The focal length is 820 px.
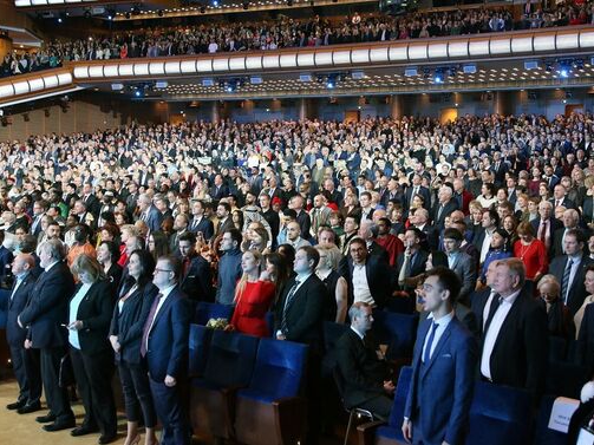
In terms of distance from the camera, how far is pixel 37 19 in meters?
33.4

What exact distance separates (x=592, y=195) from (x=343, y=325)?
5.52m

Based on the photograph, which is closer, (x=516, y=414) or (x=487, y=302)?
(x=516, y=414)

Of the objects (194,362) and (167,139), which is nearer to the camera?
(194,362)

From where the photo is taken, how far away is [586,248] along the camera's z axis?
25.5ft

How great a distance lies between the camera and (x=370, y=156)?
674 inches

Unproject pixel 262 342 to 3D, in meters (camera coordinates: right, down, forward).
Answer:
(-0.22, 0.79, 5.37)

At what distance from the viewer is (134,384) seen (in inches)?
212

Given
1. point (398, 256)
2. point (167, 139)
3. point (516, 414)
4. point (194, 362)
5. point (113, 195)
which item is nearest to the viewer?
point (516, 414)

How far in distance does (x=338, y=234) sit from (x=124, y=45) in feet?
74.8

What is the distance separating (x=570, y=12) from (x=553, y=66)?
1599 millimetres

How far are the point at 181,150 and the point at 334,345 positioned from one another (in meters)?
16.5

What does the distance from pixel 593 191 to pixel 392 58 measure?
1476cm

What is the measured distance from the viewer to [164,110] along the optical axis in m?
35.1

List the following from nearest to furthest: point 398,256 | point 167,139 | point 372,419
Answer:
point 372,419, point 398,256, point 167,139

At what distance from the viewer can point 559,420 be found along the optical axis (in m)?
3.74

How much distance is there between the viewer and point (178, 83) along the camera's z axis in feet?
97.3

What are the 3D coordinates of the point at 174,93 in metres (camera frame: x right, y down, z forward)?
(-5.01, -5.25, 33.52)

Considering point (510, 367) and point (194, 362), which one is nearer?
point (510, 367)

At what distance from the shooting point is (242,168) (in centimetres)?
1867

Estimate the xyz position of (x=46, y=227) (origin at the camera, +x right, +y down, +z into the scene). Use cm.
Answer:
(-274, 5, 902)

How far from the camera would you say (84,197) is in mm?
13930

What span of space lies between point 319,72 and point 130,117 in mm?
11738
